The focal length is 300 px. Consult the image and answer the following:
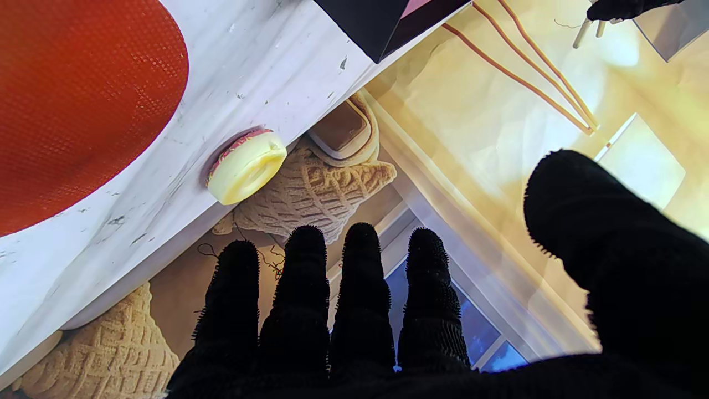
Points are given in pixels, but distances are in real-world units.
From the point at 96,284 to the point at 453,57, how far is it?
0.690 meters

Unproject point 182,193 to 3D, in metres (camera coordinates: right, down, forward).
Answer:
(-0.177, -0.007, 0.314)

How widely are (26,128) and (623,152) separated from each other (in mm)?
887

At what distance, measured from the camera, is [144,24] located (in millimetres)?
136

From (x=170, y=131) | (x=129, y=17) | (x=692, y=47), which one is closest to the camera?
(x=129, y=17)

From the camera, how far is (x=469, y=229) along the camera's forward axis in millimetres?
553

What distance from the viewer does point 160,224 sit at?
13.19 inches

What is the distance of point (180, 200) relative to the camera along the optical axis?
0.326 m

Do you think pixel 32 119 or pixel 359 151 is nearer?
pixel 32 119

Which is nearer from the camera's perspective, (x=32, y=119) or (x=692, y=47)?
(x=32, y=119)

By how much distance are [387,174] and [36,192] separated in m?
0.457

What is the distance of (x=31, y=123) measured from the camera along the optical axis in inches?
5.24

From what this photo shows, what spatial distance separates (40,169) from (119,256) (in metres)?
0.201

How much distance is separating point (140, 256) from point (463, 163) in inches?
20.98

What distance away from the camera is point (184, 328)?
493 mm

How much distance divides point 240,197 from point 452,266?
38.2 centimetres

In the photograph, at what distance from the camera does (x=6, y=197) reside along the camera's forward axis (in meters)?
0.155

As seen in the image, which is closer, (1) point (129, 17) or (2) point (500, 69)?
(1) point (129, 17)

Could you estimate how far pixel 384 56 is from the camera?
17.9cm

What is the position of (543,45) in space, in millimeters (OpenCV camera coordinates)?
(425, -342, 667)

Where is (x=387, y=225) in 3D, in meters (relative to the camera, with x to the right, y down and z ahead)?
(0.062, 0.046, 0.540)

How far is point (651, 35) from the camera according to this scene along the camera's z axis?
2.396 feet

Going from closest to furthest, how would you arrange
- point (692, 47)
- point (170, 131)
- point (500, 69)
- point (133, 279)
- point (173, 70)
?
point (173, 70), point (170, 131), point (133, 279), point (500, 69), point (692, 47)
